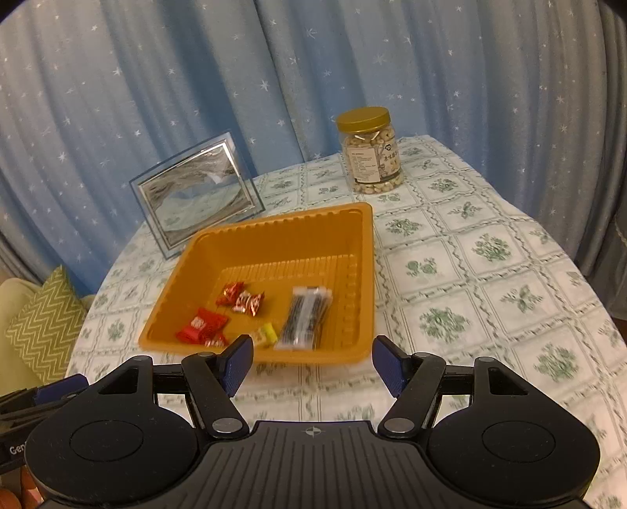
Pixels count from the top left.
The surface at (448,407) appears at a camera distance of 0.203 m.
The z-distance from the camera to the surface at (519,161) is 0.665 m.
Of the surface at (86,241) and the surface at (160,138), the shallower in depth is the surface at (160,138).
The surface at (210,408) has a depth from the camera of 0.063 m.
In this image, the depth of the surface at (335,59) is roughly 0.590 m.
